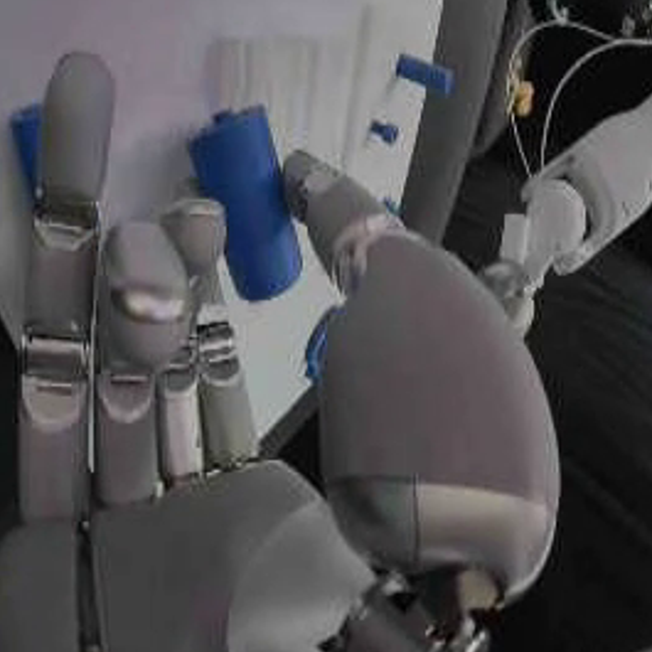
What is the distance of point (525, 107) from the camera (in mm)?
1653

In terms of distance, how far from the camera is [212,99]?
124mm

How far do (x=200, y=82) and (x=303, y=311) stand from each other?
0.193 m

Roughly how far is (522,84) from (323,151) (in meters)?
2.122

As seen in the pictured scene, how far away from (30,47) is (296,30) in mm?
126

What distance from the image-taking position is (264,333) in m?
0.253

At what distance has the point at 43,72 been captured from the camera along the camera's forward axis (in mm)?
64

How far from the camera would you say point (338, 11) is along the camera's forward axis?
0.517 feet

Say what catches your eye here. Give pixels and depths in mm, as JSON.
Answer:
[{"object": "blue cylinder", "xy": [247, 202], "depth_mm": 121}]

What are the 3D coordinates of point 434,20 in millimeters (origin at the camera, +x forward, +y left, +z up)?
(263, -117, 229)

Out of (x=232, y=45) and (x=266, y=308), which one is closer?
(x=232, y=45)

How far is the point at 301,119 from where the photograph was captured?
0.176 m

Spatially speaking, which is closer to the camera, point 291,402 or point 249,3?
point 249,3

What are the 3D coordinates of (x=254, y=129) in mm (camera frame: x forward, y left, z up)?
(112, 25, 59)

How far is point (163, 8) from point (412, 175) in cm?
36.8

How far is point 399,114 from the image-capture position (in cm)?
27.5

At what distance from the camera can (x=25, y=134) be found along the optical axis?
6.0 centimetres
